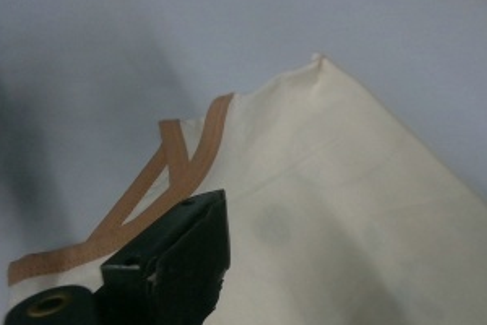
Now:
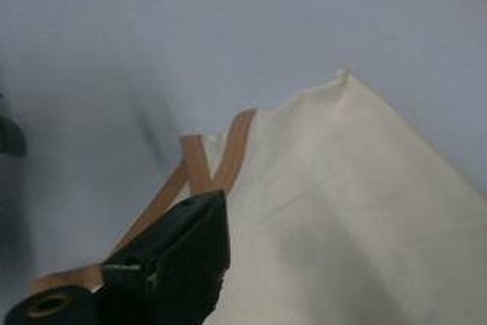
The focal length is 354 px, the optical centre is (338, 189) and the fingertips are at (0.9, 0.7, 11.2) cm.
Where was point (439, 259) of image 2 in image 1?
[411, 232]
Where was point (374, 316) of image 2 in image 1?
[349, 286]
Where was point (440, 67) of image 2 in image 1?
[416, 52]
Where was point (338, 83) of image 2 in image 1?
[314, 67]
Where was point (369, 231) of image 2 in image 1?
[343, 208]
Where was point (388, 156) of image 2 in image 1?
[363, 137]
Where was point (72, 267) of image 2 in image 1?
[53, 247]
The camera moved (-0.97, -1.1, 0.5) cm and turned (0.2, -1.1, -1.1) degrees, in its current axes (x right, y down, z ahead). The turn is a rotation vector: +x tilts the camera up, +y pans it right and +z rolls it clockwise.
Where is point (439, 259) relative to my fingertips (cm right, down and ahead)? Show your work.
Same point in image 1: (411, 232)
Lens distortion: small
Corrected for the turn = (411, 232) rotated by (-0.2, 1.1, 1.1) degrees = (417, 235)
Shift in y = 235 - 259 = -24 px
Pixels from centre = 235 - 189 = 46 px
Depth = (focal length * move down - pixels from centre * move ahead) / shift = (354 * (-1.1) - 46 * 0.5) / (-24) = (-389.4 - 23) / (-24) = -412.4 / (-24) = 17.2 cm
Right of the camera = (x - centre x) * depth / focal length = (439 - 338) * 17.2 / 354 = 4.9 cm
Down from the camera = (y - centre y) * depth / focal length = (259 - 189) * 17.2 / 354 = 3.4 cm
Offset = (right, down, depth) - fingertips = (4.9, 3.4, 17.2) - (0.9, 0.7, 11.2) = (4.0, 2.7, 6.0) cm
Between the fingers? no
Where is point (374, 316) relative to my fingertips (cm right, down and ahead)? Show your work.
Same point in image 1: (349, 286)
Lens distortion: small
Corrected for the turn = (349, 286) rotated by (-0.2, 1.1, 1.1) degrees = (354, 288)
Shift in y = 288 - 316 = -28 px
Pixels from centre = 288 - 189 = 99 px
Depth = (focal length * move down - pixels from centre * move ahead) / shift = (354 * (-1.1) - 99 * 0.5) / (-28) = (-389.4 - 49.5) / (-28) = -438.9 / (-28) = 15.7 cm
Right of the camera = (x - centre x) * depth / focal length = (374 - 338) * 15.7 / 354 = 1.6 cm
Down from the camera = (y - centre y) * depth / focal length = (316 - 189) * 15.7 / 354 = 5.6 cm
Offset = (right, down, depth) - fingertips = (1.6, 5.6, 15.7) - (0.9, 0.7, 11.2) = (0.7, 4.9, 4.5) cm
Between the fingers? no
